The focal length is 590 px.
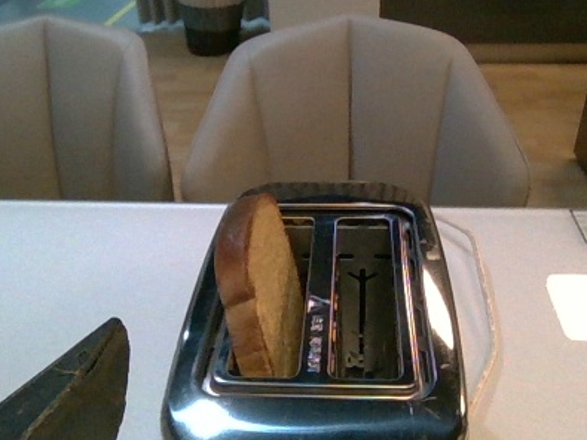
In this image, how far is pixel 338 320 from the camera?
0.340 meters

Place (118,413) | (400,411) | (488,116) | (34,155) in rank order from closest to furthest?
(118,413) < (400,411) < (488,116) < (34,155)

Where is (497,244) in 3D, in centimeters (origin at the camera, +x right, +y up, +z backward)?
(24.2, -2.9, -69.0)

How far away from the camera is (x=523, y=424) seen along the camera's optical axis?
483 millimetres

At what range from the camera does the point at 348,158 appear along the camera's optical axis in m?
0.932

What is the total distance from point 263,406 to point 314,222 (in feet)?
0.521

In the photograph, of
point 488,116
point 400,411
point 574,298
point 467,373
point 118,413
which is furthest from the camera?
point 488,116

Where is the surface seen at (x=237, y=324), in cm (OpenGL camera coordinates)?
(-2.9, -5.4, -31.0)

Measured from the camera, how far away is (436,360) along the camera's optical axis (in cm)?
29.7

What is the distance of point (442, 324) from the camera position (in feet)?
1.051

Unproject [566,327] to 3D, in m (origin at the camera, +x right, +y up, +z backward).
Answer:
(0.270, -0.107, -0.571)

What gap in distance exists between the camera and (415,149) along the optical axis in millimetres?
901

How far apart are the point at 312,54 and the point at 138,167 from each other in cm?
31.7

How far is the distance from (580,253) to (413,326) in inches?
17.27

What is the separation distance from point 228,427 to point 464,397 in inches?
4.45

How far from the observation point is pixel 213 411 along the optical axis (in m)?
0.283

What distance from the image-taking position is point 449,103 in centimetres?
86.7

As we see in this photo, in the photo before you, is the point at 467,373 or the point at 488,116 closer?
the point at 467,373

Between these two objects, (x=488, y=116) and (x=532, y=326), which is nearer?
(x=532, y=326)

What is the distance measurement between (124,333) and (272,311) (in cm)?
22.9

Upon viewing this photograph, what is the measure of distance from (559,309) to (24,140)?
85.6 cm

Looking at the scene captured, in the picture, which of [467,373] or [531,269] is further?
[531,269]

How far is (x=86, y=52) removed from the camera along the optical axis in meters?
0.946
